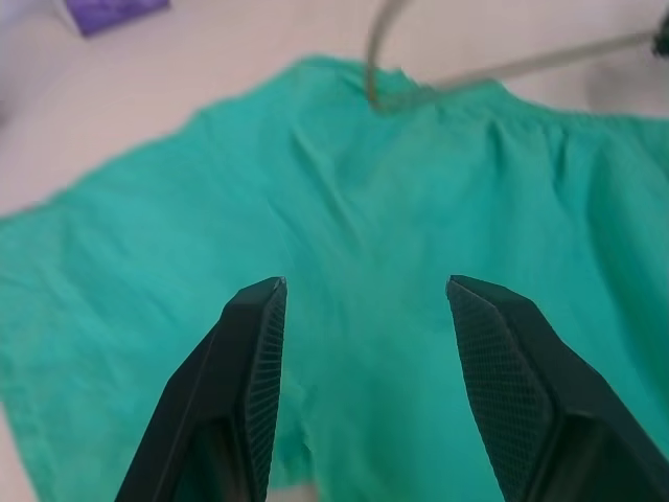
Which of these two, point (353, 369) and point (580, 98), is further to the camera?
point (580, 98)

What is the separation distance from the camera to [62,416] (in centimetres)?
20.8

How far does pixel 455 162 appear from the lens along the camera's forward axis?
26.5 cm

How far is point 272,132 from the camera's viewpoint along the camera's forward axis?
0.315 metres

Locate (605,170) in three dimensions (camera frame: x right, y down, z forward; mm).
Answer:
(160, -47, 240)

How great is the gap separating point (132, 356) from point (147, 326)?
0.059 feet

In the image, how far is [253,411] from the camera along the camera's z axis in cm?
6.7

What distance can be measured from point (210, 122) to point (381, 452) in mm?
295

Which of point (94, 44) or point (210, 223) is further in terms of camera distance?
point (94, 44)

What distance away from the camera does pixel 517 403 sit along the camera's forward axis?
6.8cm

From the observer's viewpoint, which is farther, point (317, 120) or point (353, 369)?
point (317, 120)

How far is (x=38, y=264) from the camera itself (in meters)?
0.274

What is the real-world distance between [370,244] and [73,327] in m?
0.182

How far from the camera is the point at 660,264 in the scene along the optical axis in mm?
199

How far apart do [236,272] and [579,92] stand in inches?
12.25

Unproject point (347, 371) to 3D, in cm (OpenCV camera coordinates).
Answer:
(0.6, 5.5, 18.7)

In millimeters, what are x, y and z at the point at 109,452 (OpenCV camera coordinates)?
(-107, 96, 193)

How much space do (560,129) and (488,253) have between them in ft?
0.380

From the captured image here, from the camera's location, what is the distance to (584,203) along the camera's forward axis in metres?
0.237

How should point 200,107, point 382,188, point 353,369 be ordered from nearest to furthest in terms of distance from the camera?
point 353,369
point 382,188
point 200,107

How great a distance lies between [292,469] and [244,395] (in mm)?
133

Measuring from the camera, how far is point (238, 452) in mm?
62

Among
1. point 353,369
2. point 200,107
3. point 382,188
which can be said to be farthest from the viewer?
point 200,107
